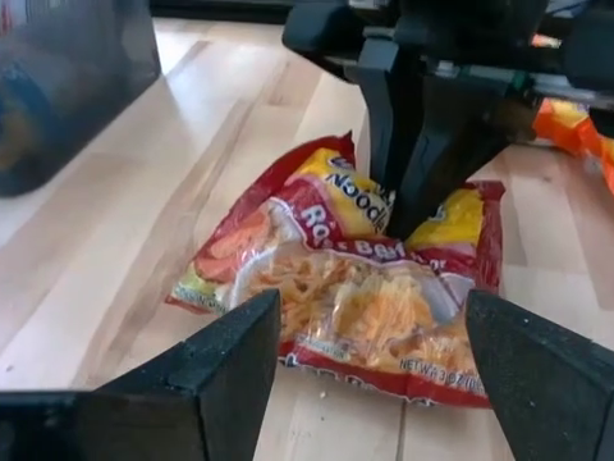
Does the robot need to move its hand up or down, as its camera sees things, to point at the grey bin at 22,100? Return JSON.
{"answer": "up"}
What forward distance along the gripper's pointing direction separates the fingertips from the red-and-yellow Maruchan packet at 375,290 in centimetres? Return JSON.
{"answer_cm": 4.8}
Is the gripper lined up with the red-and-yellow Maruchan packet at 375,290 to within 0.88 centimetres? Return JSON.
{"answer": false}
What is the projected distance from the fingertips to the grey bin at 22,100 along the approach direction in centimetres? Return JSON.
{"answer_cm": 14.7}
